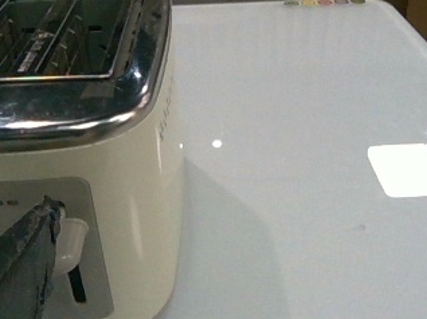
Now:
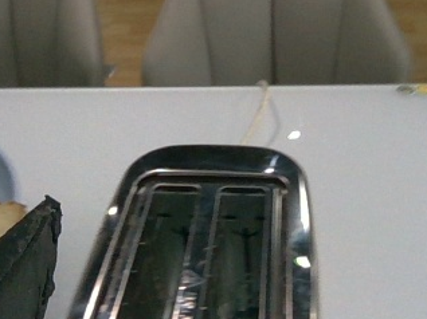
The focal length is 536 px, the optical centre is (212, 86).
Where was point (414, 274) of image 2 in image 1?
[292, 125]
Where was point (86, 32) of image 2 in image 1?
out of view
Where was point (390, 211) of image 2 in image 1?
[272, 83]
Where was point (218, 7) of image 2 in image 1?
out of view
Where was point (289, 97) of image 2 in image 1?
[181, 12]
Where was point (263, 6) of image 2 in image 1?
out of view
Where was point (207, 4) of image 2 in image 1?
out of view
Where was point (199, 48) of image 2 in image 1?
out of view
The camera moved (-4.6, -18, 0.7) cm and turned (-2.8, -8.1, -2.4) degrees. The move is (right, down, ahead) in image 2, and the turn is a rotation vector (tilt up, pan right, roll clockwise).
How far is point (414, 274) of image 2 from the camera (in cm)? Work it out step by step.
Same point in image 1: (292, 125)
Lens distortion: small
Corrected for the turn = (292, 125) rotated by (2.8, 8.1, 2.4) degrees = (370, 105)
Shift in y = 105 - 274 = -169 px
Pixels from centre = 105 - 86 = 19 px
Depth = (focal length · move down - pixels from centre · move ahead) / shift = (536 · (-18) - 19 · 0.7) / (-169) = (-9648 - 13.3) / (-169) = -9661.3 / (-169) = 57.2 cm
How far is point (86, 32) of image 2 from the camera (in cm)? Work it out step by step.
Same point in image 1: out of view, so can't triangulate
Estimated depth ≈ 104.3 cm
